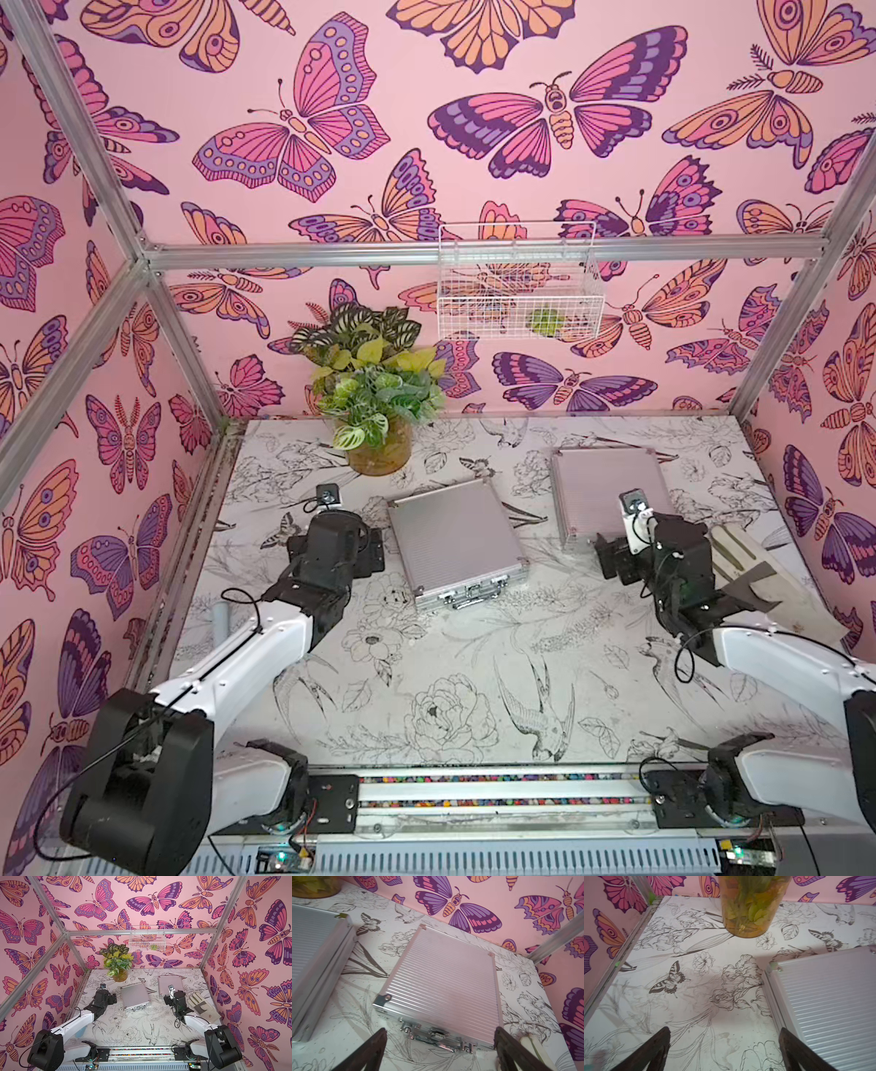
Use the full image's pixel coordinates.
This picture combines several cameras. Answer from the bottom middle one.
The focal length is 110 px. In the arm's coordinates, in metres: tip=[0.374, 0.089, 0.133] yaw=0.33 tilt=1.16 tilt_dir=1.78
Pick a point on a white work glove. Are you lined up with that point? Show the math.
White work glove: pixel (532, 1046)
Going straight down, the gripper lands at: (421, 1050)
Offset right in the image ≈ 0.229 m
Offset up in the image ≈ 0.012 m
Image right, in the arm's axes = (cos(yaw), sin(yaw)) = (cos(0.33), sin(0.33)) = (0.946, 0.324)
Image up, in the arm's axes = (-sin(yaw), cos(yaw)) = (-0.324, 0.946)
Move = offset right × image right + offset up × image up = 0.229 × (0.946, 0.324) + 0.012 × (-0.324, 0.946) = (0.213, 0.086) m
New position = tip + move = (0.374, 0.089) + (0.213, 0.086) = (0.587, 0.175) m
Distance to move = √(0.213² + 0.086²) = 0.230 m
Lined up (within 0.02 m)? 0.230 ≥ 0.02, so no
